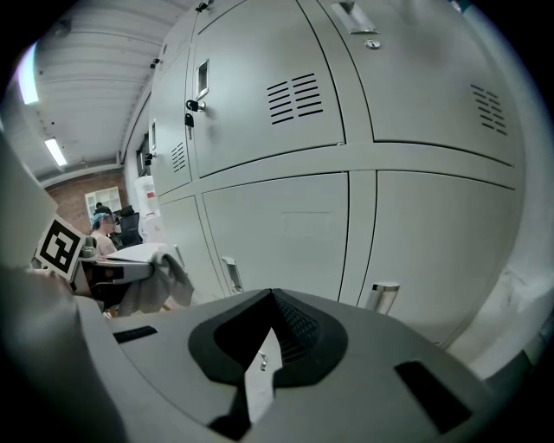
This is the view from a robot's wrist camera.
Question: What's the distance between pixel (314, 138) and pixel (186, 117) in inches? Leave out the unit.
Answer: 8.7

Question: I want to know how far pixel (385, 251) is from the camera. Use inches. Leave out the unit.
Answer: 5.2

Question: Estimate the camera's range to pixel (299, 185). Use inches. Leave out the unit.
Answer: 6.2

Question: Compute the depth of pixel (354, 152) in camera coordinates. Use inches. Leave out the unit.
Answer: 4.7

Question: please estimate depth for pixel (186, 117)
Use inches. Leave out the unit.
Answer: 6.4

